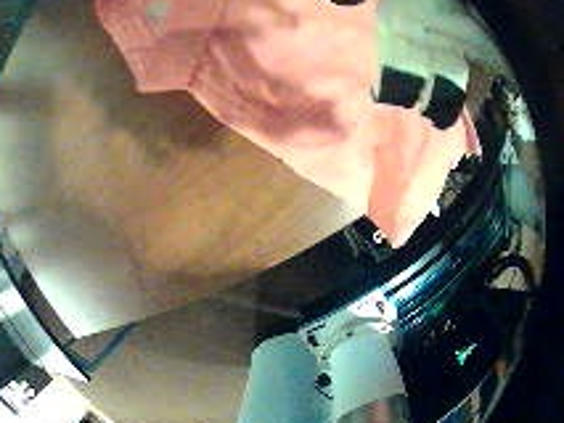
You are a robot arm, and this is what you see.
What distance is point <210, 154> from the camera at, in cm? No need to be exact.
16 cm.

Is the distance from the camera to point <239, 310> greater than the distance to point <104, 252>? Write 1 for yes and 0 for no.
1

What is the direct line distance between point <141, 389> and point <239, 310>, in cm? No need to be exact.
206 cm.

